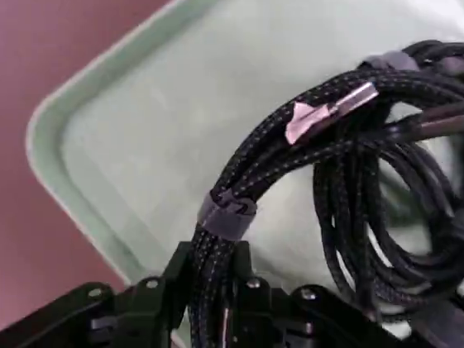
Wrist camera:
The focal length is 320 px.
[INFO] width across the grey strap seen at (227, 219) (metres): 0.020
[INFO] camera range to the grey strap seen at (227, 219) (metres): 0.123
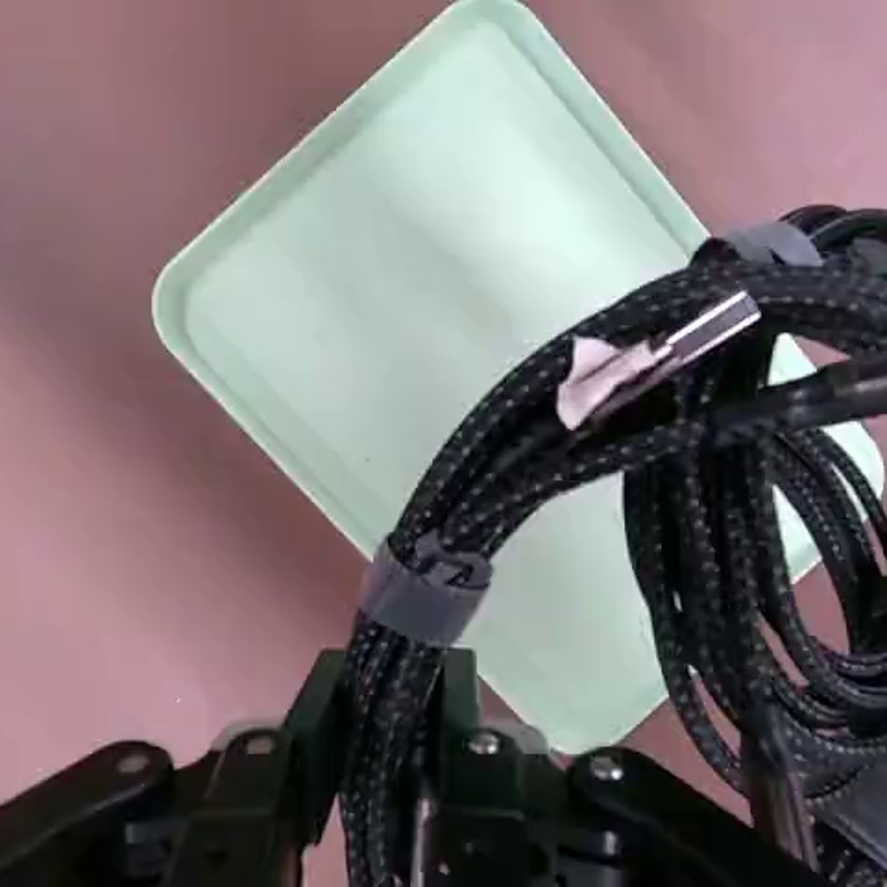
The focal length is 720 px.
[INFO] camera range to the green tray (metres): 0.397
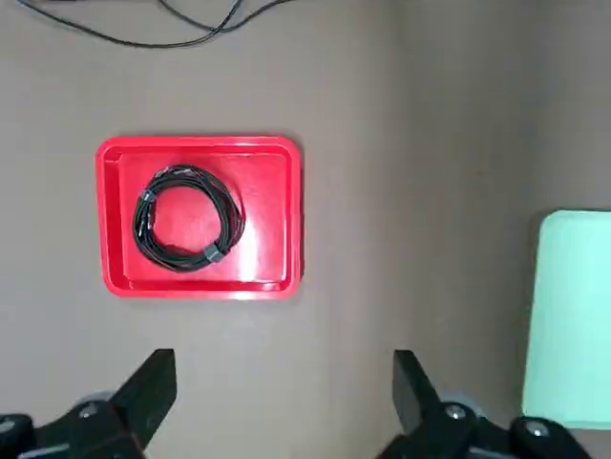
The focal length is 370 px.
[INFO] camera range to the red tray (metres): 0.620
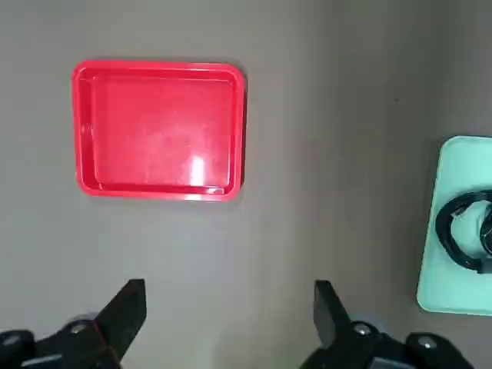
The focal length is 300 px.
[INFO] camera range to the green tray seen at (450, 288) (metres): 0.644
